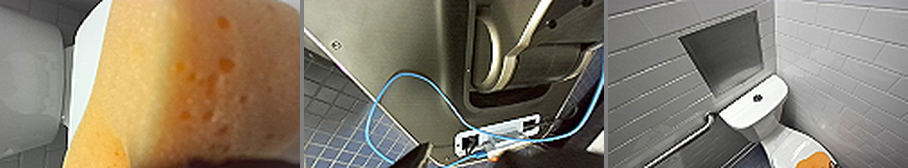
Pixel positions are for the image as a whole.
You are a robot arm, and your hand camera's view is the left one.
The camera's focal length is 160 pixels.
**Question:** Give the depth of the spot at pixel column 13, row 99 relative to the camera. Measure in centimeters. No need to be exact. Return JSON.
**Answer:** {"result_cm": 35}

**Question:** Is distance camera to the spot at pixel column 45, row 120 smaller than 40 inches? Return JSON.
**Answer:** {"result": true}

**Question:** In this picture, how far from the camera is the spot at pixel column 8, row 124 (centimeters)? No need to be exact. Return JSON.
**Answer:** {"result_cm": 35}

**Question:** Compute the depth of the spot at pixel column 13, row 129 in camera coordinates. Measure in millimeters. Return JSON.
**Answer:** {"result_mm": 362}

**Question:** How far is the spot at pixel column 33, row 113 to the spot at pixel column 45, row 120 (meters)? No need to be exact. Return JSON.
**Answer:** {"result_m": 0.04}

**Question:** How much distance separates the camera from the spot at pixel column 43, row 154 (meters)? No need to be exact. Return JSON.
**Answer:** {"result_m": 0.60}

